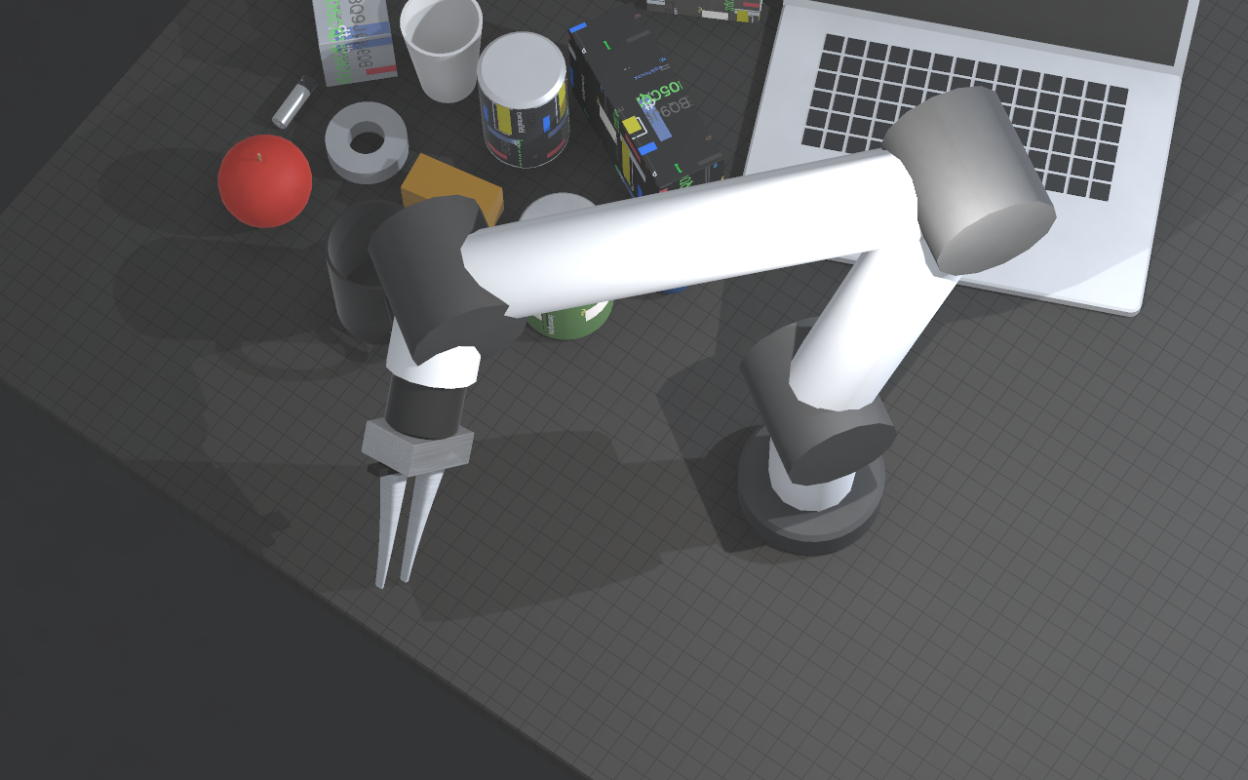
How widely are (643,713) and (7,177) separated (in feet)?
4.931

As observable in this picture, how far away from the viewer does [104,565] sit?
370.4 cm

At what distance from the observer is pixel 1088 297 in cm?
282.4

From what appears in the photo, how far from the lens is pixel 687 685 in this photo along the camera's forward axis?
270.0cm

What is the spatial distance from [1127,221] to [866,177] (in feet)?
1.806

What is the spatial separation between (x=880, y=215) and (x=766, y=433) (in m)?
0.425

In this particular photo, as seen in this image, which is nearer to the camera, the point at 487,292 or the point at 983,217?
the point at 983,217

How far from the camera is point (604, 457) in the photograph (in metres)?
2.784

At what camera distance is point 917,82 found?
2.912 meters

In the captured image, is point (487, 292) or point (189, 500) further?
point (189, 500)

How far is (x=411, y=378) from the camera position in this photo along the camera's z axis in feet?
8.255

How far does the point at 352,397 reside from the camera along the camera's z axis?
281.0 centimetres

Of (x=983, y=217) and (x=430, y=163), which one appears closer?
(x=983, y=217)

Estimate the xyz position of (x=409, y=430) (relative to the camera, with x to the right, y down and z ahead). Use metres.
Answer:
(-0.160, 0.030, 2.536)

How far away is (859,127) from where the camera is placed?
2.895 m

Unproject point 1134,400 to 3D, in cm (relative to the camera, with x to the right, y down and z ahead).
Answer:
(42.0, 0.8, 279.7)

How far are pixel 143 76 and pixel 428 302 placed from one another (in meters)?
0.580
